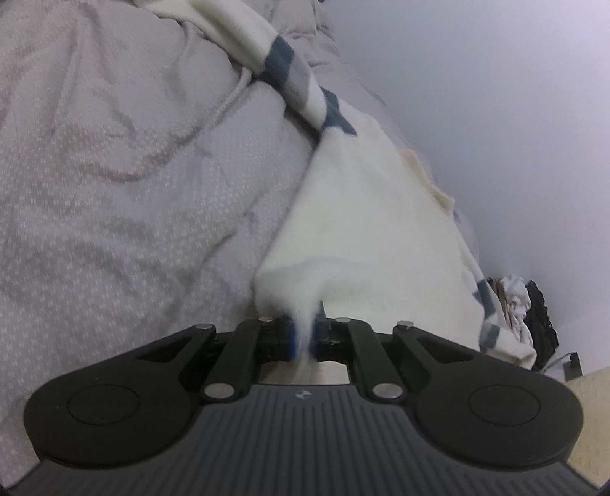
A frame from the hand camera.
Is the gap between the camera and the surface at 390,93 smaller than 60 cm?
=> no
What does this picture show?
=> A cream long-sleeved garment with dark and grey bands on its sleeves lies spread on grey fabric, with a black gripper in front of it and a pale wall behind.
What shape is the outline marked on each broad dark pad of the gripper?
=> Oval
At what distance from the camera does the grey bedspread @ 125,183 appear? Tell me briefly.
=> Looks like 16.5 cm.
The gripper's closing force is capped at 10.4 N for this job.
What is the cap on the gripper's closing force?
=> The closing force is capped at 10.4 N.
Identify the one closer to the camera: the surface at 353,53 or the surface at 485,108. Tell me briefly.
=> Looks like the surface at 485,108.
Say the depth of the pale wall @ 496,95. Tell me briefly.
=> I'd say 89.5 cm.
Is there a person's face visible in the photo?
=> No, there isn't.
